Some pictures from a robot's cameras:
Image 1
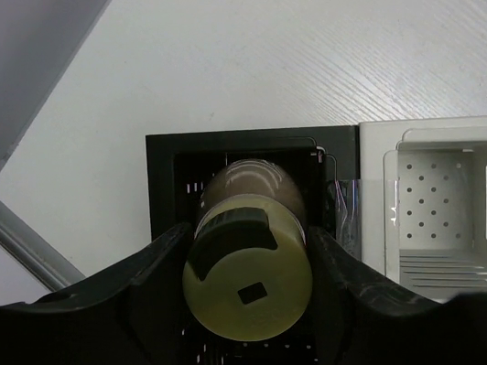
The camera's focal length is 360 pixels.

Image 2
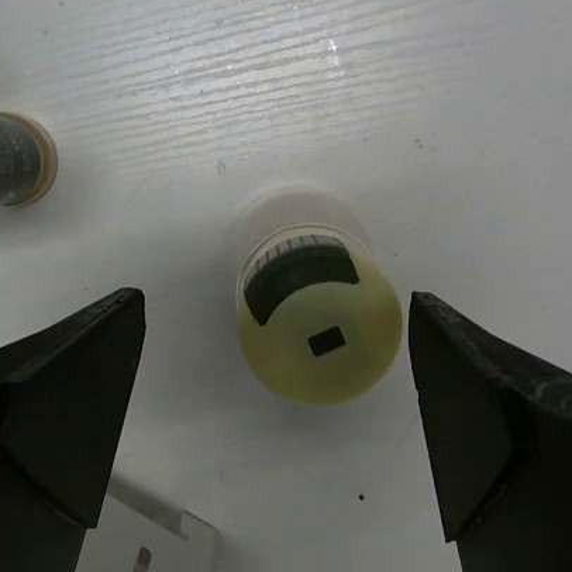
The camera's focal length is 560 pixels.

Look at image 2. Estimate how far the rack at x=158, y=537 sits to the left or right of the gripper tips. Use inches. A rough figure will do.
Maybe 2 inches to the left.

